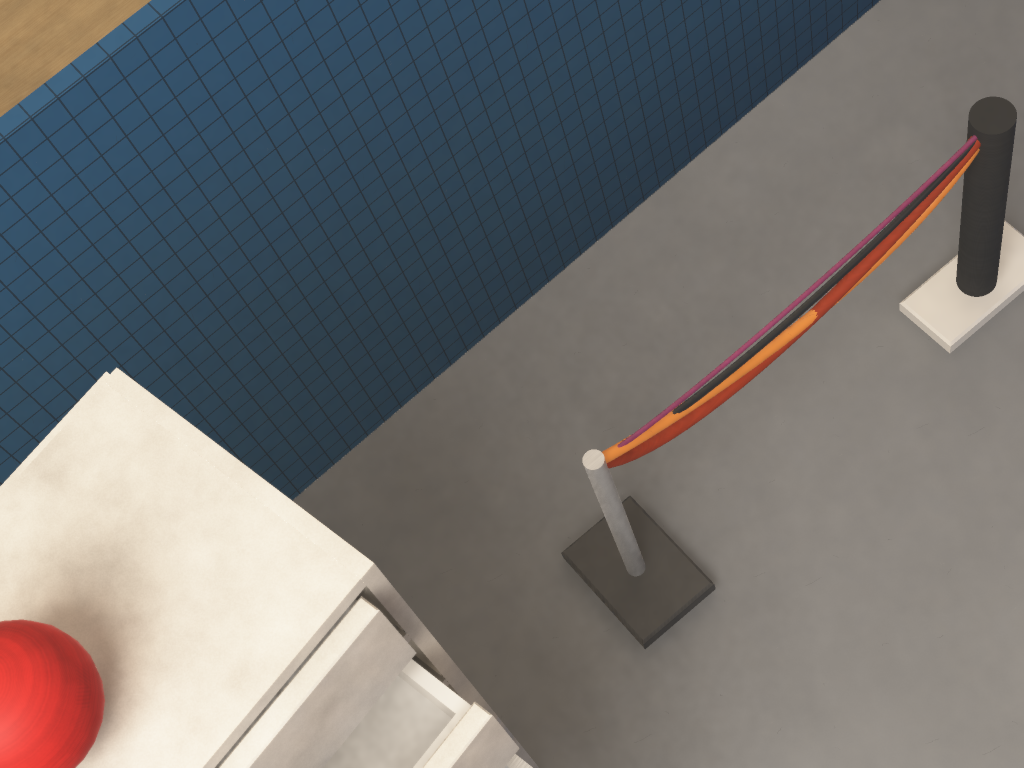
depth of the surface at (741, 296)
1.24 m

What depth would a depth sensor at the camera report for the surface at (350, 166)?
1.41 m

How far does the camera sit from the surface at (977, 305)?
1.18 m

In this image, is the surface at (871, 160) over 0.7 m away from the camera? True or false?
true

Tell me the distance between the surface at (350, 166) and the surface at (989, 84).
0.55 m

